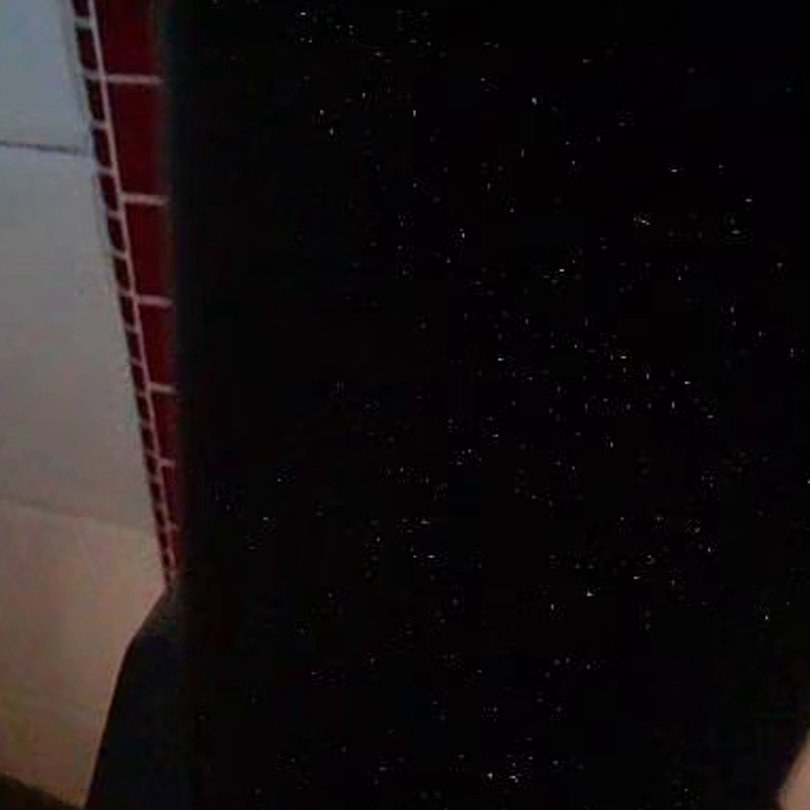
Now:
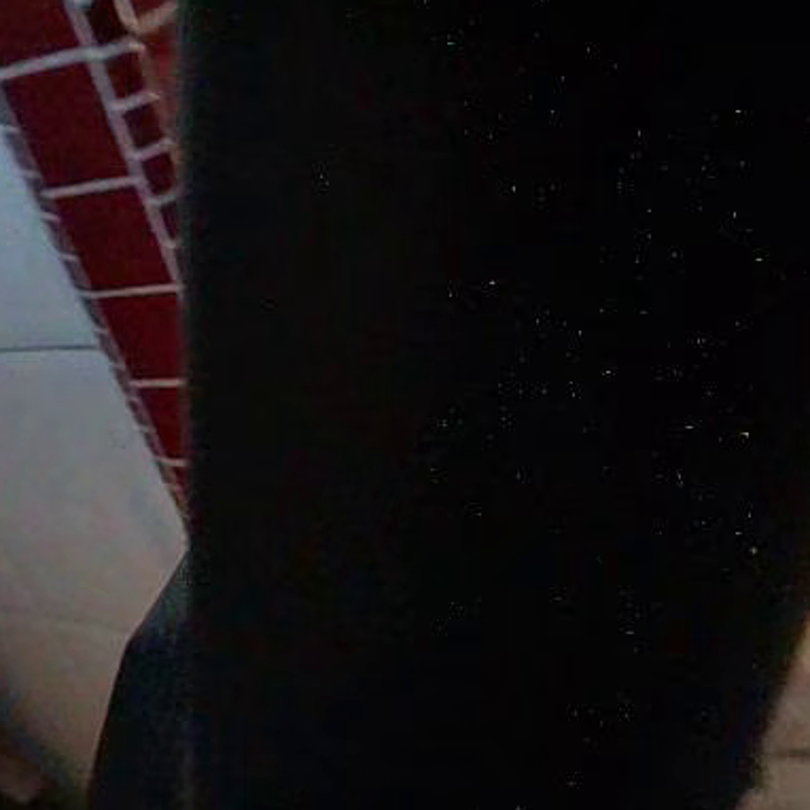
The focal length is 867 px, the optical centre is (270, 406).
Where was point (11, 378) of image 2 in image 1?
out of view
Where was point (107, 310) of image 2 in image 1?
[114, 101]
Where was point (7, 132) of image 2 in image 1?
out of view
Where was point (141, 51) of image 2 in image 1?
out of view
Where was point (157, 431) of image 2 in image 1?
[134, 259]
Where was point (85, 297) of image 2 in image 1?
[92, 80]
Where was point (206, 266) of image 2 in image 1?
moved
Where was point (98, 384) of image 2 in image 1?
[70, 196]
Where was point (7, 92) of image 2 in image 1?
out of view
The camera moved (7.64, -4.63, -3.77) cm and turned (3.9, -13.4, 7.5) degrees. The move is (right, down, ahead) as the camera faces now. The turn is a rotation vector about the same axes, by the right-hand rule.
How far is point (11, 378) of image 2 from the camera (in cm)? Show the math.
Same point in image 1: out of view, so can't triangulate
Estimated depth: about 44.4 cm
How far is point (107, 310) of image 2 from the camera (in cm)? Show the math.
Same point in image 1: (114, 101)
Lens distortion: small
With the camera's turn undone = (114, 101) rotated by (-3.9, 13.4, -7.5) degrees = (286, 180)
Shift in x = 286 - 107 = 179 px
Pixels from centre = 286 - 270 = 16 px
Depth = (focal length * move right - pixels from centre * move ahead) / shift = (867 * 7.64 - 16 * (-3.77)) / 179 = (6623.88 - (-60.32)) / 179 = 6684.2 / 179 = 37.3 cm
